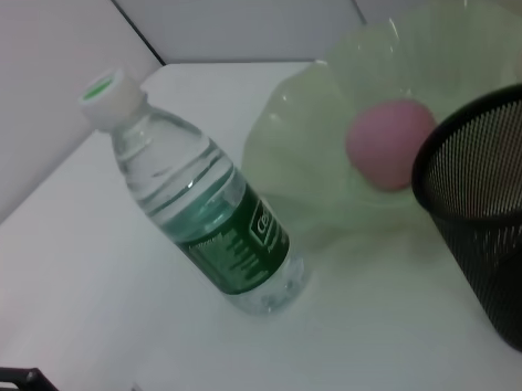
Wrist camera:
the depth at the white cap?
[a] 0.14 m [b] 0.35 m [c] 0.22 m [d] 0.55 m
-> [b]
Quick check: width of the white cap?
[a] 0.03 m [b] 0.02 m [c] 0.01 m [d] 0.05 m
-> [a]
Is the breadth of the bottle smaller than 0.1 m?
[a] Yes [b] No
-> [a]
How far off is the pale green fruit plate from whoever took this picture?
[a] 0.50 m [b] 0.32 m
-> [a]
Next: overall length of the bottle.
[a] 0.35 m [b] 0.18 m
-> [b]
